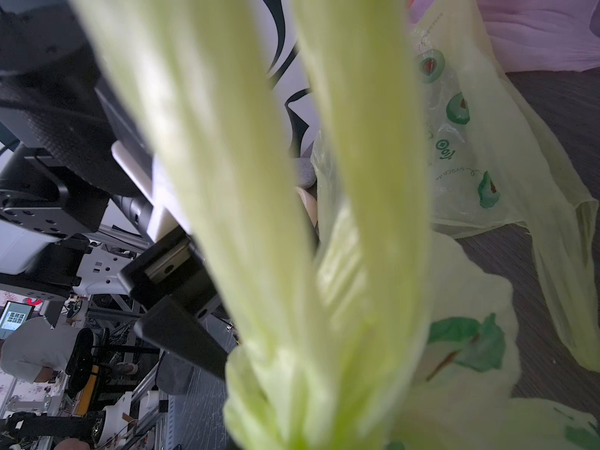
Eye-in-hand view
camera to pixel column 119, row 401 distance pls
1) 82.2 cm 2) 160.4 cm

1

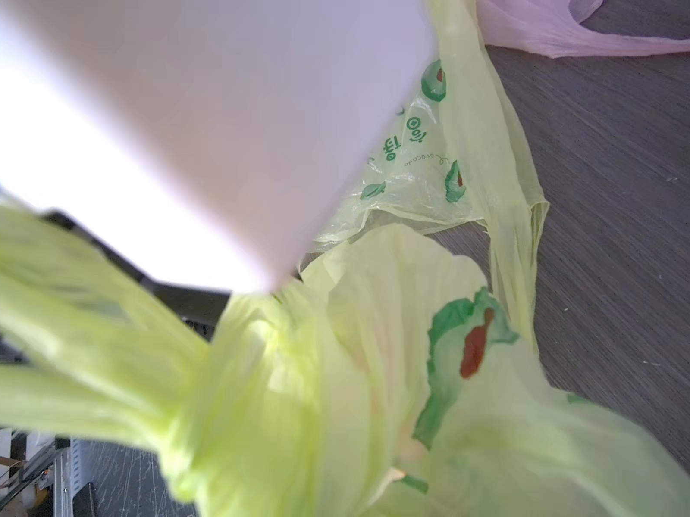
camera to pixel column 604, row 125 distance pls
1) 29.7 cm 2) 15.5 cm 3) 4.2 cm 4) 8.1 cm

1

